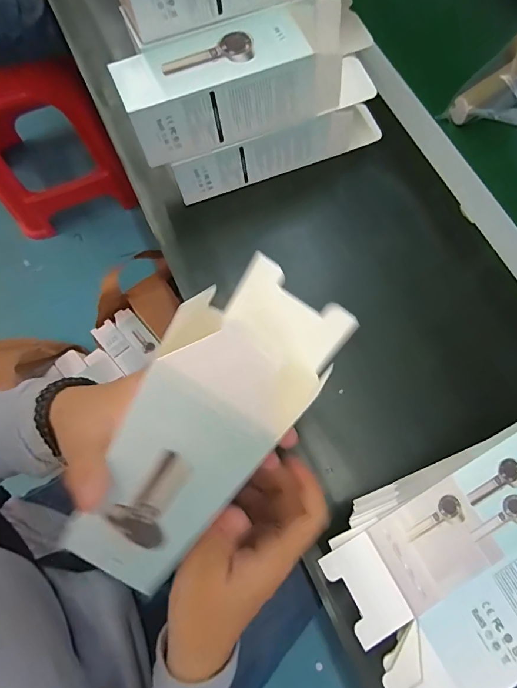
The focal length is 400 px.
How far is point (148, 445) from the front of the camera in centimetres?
18.3

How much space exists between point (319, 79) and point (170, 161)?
152 millimetres

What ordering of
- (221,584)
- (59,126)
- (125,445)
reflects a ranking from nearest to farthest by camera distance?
(125,445)
(221,584)
(59,126)

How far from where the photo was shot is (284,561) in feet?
0.766

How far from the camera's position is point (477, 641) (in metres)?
0.237

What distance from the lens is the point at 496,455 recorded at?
0.877ft

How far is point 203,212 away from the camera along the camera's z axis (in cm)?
43.5

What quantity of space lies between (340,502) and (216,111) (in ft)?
1.134

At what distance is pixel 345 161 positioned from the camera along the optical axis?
434 millimetres

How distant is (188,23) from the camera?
0.328 meters

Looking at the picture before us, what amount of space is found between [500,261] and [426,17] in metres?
1.905

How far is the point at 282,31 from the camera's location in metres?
0.335

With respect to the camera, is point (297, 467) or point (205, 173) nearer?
point (297, 467)

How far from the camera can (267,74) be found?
32.7 centimetres

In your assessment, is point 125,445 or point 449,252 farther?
point 449,252

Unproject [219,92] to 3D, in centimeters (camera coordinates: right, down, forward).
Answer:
(-3.0, -20.5, 32.7)

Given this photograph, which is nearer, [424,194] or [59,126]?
[424,194]

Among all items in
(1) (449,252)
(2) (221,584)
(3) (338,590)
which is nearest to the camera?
(2) (221,584)

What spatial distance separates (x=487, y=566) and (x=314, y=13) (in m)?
0.468

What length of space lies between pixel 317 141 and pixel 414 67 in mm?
1934

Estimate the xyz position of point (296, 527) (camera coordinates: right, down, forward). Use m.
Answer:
(0.023, 0.107, 0.234)

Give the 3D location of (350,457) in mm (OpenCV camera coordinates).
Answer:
(81, 98, 342)

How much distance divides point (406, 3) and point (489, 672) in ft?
7.257
